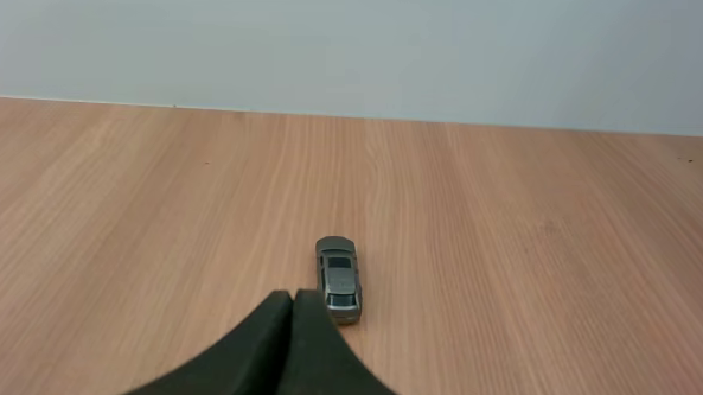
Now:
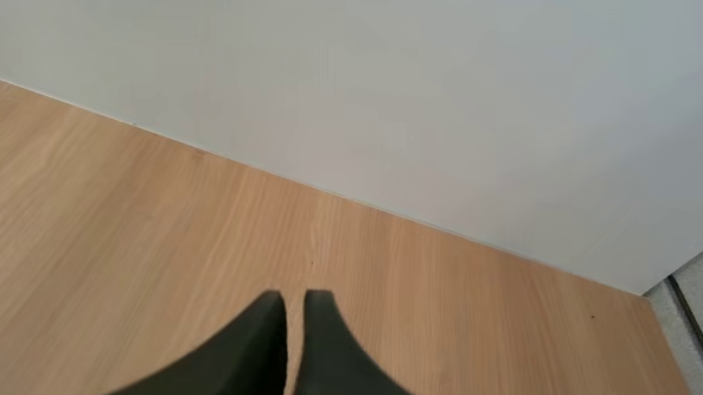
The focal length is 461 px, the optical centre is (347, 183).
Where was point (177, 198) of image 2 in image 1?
[228, 146]
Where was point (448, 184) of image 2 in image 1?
[488, 66]
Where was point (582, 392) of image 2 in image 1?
out of view
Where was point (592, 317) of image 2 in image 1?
[688, 161]
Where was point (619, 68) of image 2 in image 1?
out of view
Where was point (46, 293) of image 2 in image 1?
[124, 229]
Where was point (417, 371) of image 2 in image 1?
[519, 228]
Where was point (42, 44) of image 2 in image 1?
[77, 47]
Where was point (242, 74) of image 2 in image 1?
[260, 11]
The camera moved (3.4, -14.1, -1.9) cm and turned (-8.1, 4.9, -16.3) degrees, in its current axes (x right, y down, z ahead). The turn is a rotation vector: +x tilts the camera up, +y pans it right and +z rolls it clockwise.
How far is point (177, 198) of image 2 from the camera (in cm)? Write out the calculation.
In image 1: (228, 146)
Lens distortion: small
With the camera's turn undone = (228, 146) rotated by (8.1, -4.9, 16.3) degrees = (207, 38)
Disparity in y = 38 − 198 = -160 px
Pixels from centre = 38 − 183 = -145 px
Depth = (focal length × move down − pixels from centre × move ahead) ÷ disparity = (461 × (-14.1) − (-145) × (-1.9)) ÷ (-160) = (-6500.1 − 275.5) ÷ (-160) = -6775.6 ÷ (-160) = 42.3 cm
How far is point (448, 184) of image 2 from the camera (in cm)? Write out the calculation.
In image 1: (488, 66)
Lens distortion: small
With the camera's turn undone = (488, 66) rotated by (8.1, -4.9, 16.3) degrees = (488, 39)
Disparity in y = 39 − 184 = -145 px
Pixels from centre = 39 − 183 = -144 px
Depth = (focal length × move down − pixels from centre × move ahead) ÷ disparity = (461 × (-14.1) − (-144) × (-1.9)) ÷ (-145) = (-6500.1 − 273.6) ÷ (-145) = -6773.7 ÷ (-145) = 46.7 cm
